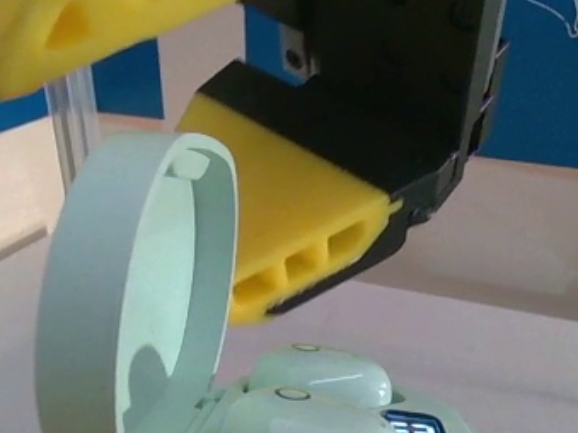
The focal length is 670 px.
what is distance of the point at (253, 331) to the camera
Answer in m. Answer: About 0.614 m from the camera.
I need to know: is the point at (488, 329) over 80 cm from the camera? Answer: nope
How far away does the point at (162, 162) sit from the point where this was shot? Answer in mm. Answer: I'd say 68 mm.
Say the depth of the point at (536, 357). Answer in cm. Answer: That's 56.5 cm.
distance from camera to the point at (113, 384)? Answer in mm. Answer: Estimated at 62 mm.
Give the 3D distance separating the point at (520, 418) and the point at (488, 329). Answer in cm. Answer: Straight line: 12.7 cm.
